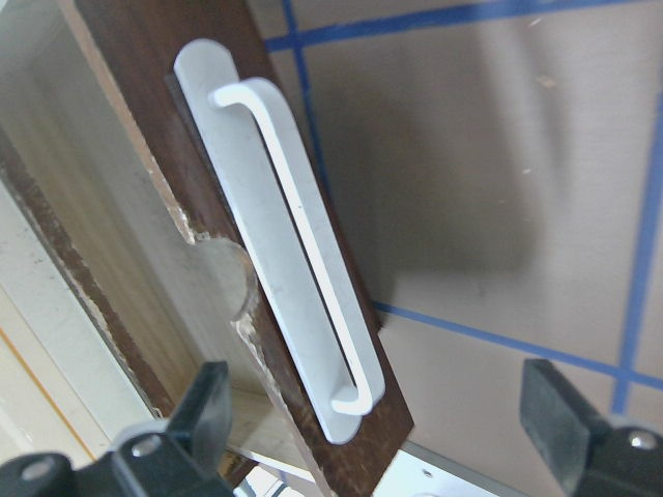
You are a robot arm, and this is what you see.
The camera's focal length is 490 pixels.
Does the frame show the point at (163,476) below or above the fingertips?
below
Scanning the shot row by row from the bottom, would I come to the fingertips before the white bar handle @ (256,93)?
yes
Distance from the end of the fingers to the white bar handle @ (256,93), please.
0.109 meters
